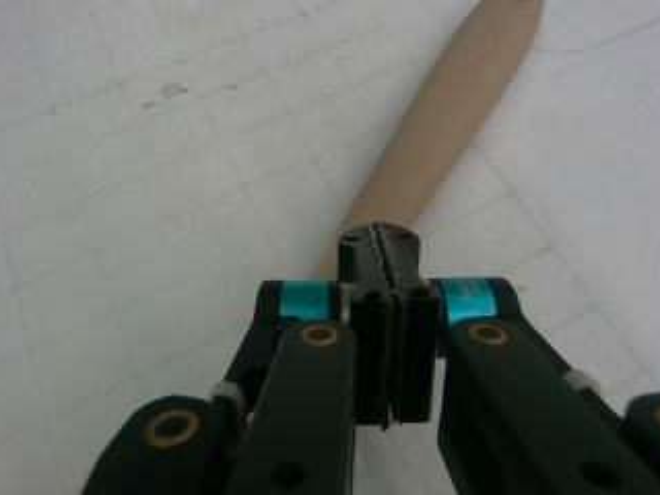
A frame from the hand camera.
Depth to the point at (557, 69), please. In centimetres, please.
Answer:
Around 15.2 cm
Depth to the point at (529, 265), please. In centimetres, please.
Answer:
Around 12.6 cm
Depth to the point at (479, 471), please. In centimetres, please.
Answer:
Around 6.2 cm
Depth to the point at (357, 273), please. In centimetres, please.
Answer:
Around 8.2 cm
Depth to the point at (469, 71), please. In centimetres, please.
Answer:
Around 14.0 cm
